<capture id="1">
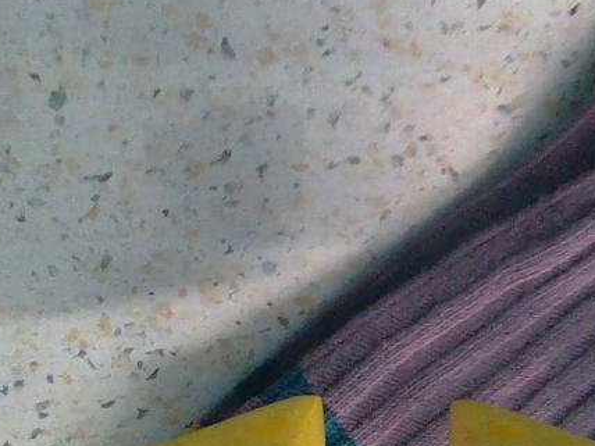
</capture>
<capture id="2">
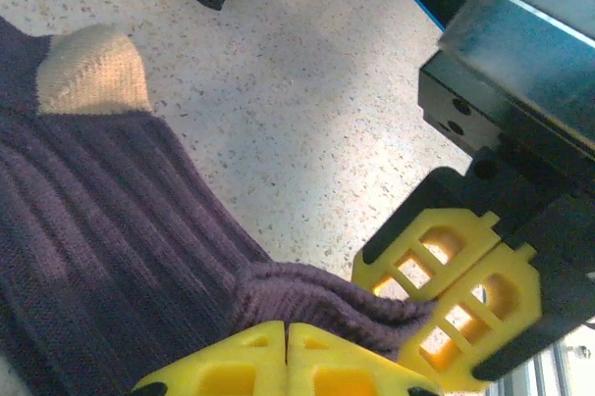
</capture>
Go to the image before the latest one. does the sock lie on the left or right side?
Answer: right
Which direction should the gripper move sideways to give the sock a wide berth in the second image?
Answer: right
